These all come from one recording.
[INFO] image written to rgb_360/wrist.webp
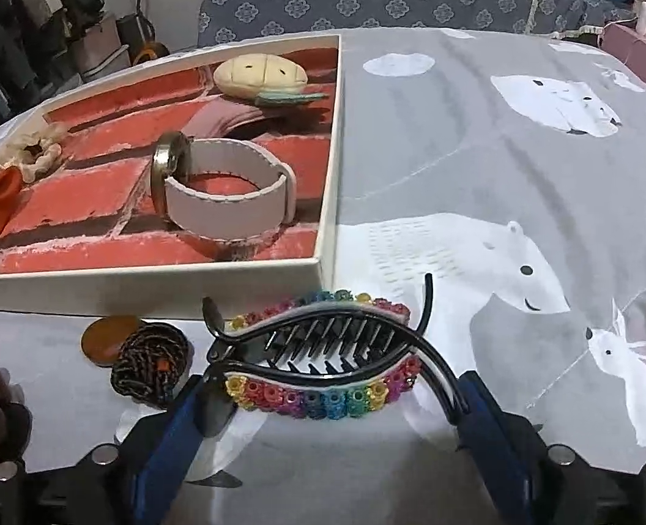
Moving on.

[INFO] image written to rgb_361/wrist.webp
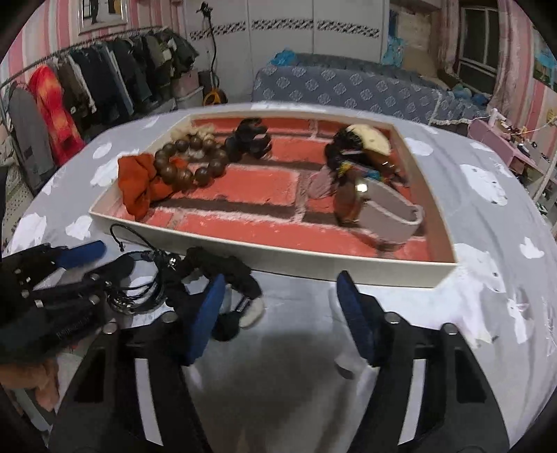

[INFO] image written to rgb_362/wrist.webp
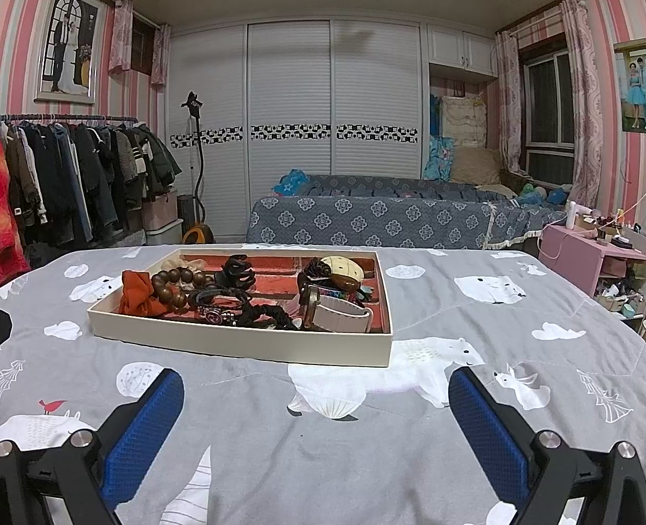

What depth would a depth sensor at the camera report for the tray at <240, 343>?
27.5 centimetres
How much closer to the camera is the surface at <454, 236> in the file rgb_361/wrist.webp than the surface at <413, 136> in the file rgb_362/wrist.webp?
315.0 centimetres
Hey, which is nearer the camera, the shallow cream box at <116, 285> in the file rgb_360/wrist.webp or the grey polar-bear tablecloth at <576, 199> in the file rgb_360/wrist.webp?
The shallow cream box
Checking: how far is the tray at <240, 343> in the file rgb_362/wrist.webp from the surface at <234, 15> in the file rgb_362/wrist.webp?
388.2 centimetres
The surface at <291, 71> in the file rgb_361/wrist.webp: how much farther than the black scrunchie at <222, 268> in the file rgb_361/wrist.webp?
94.9 centimetres
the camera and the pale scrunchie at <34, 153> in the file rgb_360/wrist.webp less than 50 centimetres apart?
Yep
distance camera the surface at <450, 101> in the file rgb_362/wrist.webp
322.7 centimetres
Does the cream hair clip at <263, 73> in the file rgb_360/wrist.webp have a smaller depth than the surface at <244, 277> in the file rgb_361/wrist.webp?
Nope
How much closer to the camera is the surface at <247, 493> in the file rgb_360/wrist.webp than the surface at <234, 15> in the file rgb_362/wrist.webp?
263.9 centimetres
